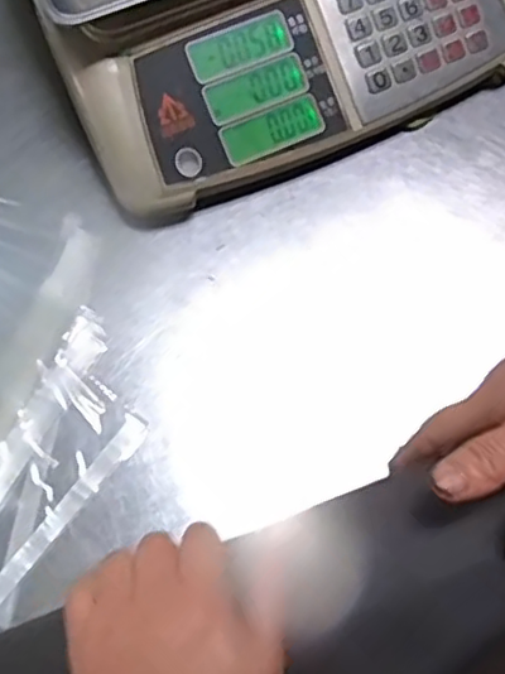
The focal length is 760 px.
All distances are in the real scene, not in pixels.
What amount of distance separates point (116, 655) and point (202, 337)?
21.8 cm

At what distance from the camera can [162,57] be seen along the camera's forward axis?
0.485 metres

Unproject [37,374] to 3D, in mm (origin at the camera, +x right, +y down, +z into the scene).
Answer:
(-136, 23, 485)

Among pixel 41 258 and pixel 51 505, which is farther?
pixel 41 258

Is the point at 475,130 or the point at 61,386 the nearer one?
the point at 61,386

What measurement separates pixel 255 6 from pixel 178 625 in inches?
15.04

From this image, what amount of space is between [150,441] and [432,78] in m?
0.318

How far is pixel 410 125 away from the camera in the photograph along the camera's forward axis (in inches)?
21.32

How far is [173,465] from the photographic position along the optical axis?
477mm

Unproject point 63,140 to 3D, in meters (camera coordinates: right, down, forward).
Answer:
(-0.139, -0.144, 0.547)

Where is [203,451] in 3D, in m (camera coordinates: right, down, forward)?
(-0.030, 0.070, 0.483)

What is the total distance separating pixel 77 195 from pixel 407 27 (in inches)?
10.33

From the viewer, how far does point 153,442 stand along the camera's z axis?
480 millimetres

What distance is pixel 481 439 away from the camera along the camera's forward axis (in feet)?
1.062

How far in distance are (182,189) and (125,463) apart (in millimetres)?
181

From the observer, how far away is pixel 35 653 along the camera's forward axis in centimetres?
39.0

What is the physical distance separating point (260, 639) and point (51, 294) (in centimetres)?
26.5

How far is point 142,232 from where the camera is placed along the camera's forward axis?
52.8 centimetres

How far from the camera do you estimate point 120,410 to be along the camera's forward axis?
1.587 feet

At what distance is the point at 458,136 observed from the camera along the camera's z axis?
1.779 ft
